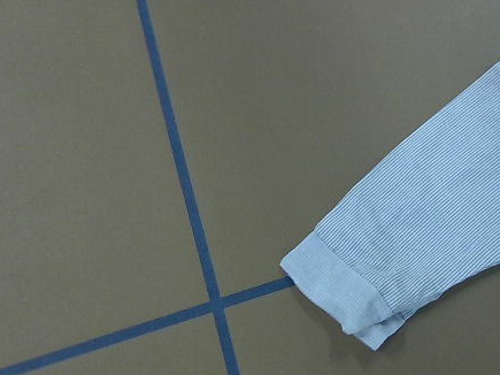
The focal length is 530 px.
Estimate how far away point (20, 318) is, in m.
0.47
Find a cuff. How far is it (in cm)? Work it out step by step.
Pixel: (346, 290)
Endpoints: (293, 248), (388, 336)
Span in pixels = √((388 − 293)² + (336 − 248)²) = 129 px
Real span ≈ 11.3 cm
Distance from the camera = focal length × real span / span in pixels = 530 × 11.3 / 129 = 46.4 cm
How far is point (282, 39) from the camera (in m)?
0.54
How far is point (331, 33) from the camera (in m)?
0.54
